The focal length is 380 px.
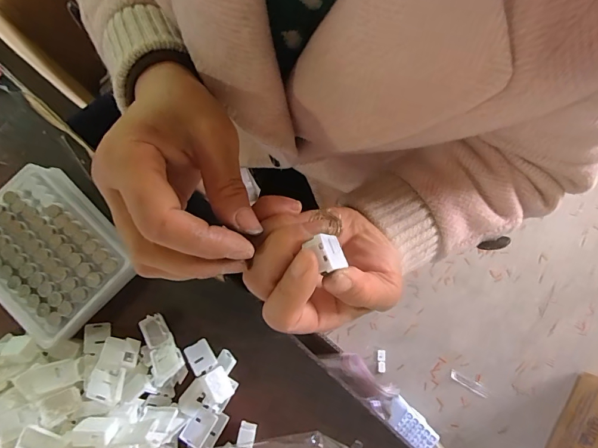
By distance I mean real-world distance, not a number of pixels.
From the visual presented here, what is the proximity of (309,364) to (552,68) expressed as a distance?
0.894ft

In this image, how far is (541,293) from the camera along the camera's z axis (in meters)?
1.006

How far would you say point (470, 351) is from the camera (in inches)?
39.31

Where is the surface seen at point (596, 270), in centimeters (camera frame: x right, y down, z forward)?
(80.5, 12.7, 99.9)

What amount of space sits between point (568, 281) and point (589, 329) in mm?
133

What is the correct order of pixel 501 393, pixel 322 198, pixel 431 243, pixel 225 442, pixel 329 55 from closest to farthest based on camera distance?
pixel 329 55
pixel 431 243
pixel 225 442
pixel 322 198
pixel 501 393

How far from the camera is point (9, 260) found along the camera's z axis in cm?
31.8

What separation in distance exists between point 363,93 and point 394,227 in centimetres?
10.0

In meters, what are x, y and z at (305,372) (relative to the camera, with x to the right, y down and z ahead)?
(0.006, 0.129, 0.328)

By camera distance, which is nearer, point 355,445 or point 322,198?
point 355,445

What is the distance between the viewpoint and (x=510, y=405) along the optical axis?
3.111 ft

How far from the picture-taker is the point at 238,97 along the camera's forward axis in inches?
9.37

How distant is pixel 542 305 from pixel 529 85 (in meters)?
1.025

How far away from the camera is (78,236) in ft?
1.034

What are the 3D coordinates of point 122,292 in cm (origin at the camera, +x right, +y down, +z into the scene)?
(-15.5, 6.1, 33.9)

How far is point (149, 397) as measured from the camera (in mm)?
310

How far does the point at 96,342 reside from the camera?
0.322 metres

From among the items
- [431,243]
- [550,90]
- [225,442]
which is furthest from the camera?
[225,442]

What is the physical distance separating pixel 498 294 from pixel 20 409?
3.456 feet

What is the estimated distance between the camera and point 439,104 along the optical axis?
0.672 feet

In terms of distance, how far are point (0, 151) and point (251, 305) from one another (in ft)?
0.925

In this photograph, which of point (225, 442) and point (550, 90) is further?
point (225, 442)

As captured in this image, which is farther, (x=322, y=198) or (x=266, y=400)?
(x=322, y=198)
